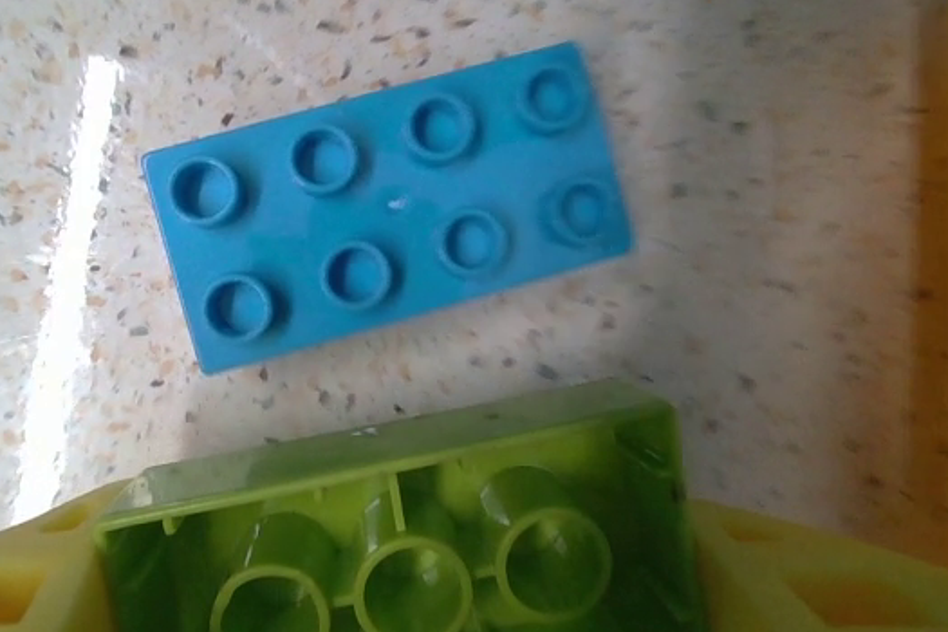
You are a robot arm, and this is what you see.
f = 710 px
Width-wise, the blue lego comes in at 3.1 cm.
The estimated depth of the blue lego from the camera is 9.7 cm.
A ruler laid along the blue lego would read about 6.3 cm.
